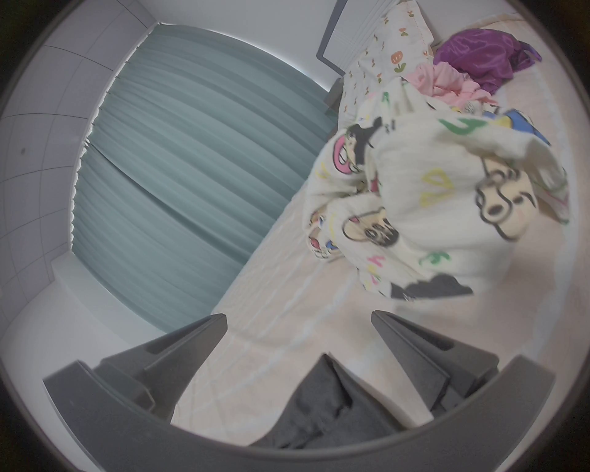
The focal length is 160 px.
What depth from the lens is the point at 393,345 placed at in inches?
2.55

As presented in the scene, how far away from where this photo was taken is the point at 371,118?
95 millimetres

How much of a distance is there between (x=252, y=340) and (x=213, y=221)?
1217mm

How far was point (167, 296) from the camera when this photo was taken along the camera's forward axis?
4.795ft

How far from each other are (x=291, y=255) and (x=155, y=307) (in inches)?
87.29

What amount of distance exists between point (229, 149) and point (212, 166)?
18.8 cm

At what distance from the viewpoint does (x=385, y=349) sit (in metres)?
0.090

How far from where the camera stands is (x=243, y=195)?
1243 millimetres

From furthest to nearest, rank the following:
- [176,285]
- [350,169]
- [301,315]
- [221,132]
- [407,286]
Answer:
[176,285] > [221,132] > [301,315] > [350,169] > [407,286]

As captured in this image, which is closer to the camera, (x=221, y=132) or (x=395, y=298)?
(x=395, y=298)

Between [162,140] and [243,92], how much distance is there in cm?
79.7

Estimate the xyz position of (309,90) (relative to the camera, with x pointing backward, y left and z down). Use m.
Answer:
(-1.043, -0.128, -1.218)

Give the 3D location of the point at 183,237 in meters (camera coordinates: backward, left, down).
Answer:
(-1.282, 1.017, 0.015)

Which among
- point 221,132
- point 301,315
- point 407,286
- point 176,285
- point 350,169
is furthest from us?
point 176,285

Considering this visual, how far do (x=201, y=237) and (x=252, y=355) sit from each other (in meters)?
1.315

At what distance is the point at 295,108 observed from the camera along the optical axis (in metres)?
1.081

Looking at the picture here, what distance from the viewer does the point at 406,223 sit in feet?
0.265

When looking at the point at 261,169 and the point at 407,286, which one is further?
the point at 261,169

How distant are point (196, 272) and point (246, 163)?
113.2 cm

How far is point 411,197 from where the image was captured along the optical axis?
0.071 meters

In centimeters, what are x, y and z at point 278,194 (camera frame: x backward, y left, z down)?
(-127.9, 12.9, -34.3)

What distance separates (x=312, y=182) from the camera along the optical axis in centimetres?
17.2

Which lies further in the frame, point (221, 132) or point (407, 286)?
point (221, 132)
